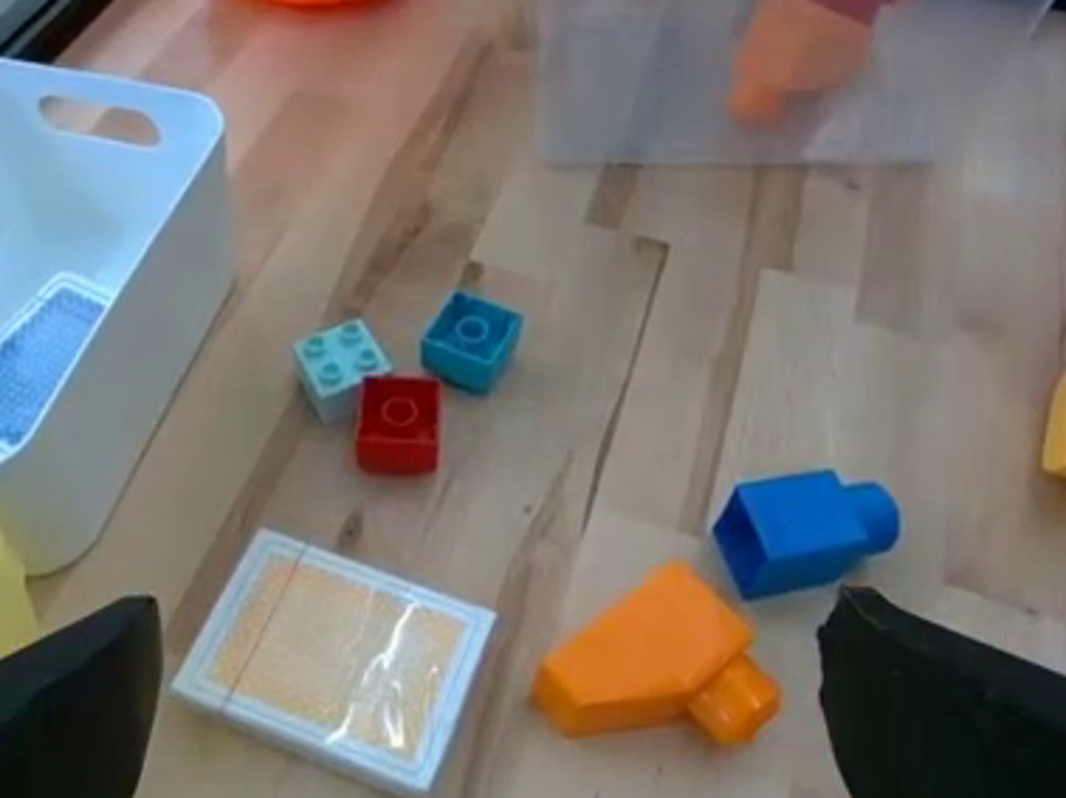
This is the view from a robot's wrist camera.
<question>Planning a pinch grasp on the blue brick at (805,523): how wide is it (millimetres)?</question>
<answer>About 41 mm.</answer>
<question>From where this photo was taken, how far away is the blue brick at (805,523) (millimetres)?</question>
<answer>About 317 mm.</answer>
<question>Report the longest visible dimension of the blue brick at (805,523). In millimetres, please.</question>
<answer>About 63 mm.</answer>
